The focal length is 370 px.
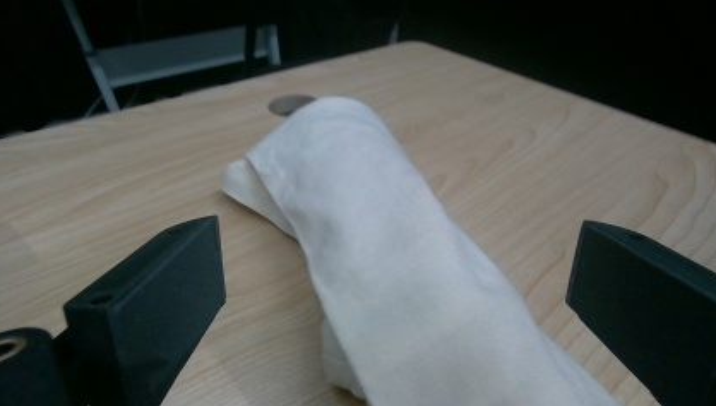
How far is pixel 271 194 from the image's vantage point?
201 millimetres

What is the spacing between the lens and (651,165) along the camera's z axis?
0.287 metres

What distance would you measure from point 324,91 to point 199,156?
15.3 centimetres

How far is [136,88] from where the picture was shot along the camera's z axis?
1.814 metres

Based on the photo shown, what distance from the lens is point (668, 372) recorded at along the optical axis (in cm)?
6.6

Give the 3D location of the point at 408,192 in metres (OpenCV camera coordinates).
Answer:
(0.022, -0.005, 0.165)

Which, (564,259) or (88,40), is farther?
(88,40)

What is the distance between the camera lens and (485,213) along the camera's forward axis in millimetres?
240

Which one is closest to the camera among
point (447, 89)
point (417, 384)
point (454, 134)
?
point (417, 384)

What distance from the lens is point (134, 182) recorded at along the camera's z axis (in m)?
0.258

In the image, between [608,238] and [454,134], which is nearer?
[608,238]

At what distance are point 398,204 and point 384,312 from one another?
1.96 inches

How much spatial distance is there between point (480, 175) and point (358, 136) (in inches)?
4.44

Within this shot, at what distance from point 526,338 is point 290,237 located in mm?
138

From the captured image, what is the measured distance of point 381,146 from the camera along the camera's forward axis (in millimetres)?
199

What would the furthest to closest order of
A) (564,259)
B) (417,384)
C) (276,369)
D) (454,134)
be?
1. (454,134)
2. (564,259)
3. (276,369)
4. (417,384)

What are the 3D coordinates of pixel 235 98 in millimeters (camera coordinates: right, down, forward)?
(-121, -103, 367)

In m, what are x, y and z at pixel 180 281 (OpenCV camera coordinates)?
(-0.035, 0.016, 0.074)

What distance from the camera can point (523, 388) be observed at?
11.2cm

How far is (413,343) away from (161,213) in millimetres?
186

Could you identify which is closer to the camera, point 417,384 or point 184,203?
point 417,384

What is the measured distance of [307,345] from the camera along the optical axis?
16.7cm
